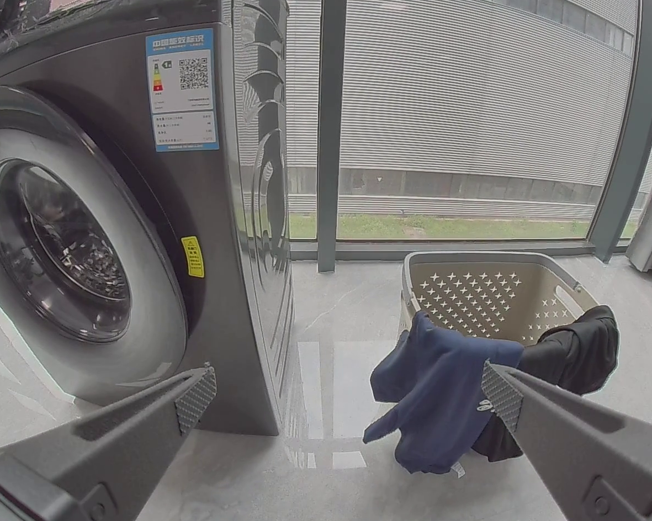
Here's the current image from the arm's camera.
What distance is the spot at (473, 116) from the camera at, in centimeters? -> 93.1
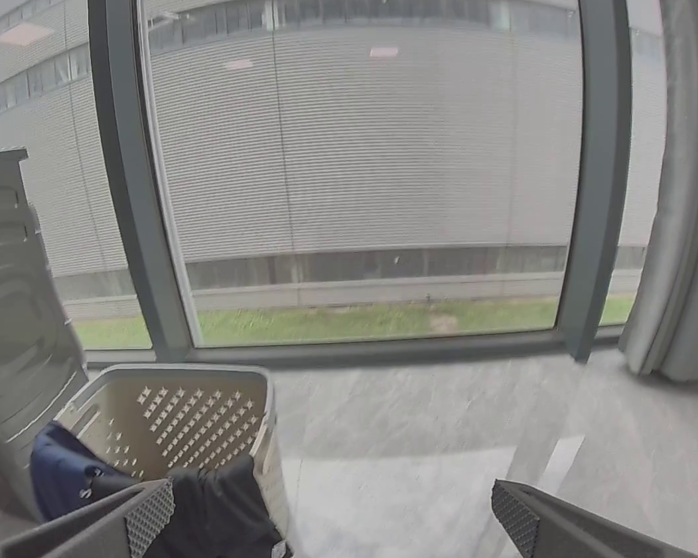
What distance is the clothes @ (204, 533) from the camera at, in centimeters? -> 33.0
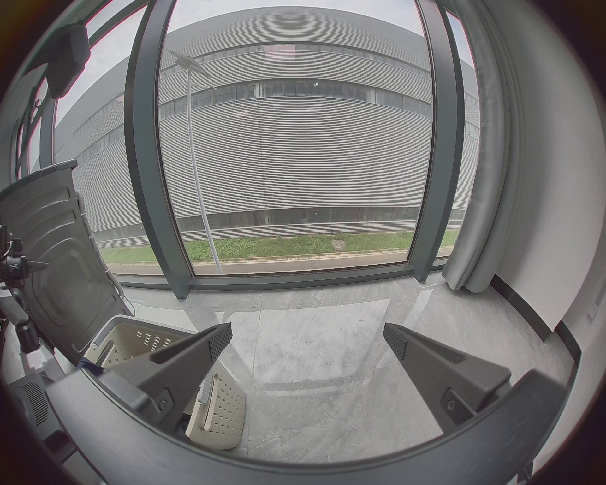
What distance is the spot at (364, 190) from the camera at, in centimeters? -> 79.1
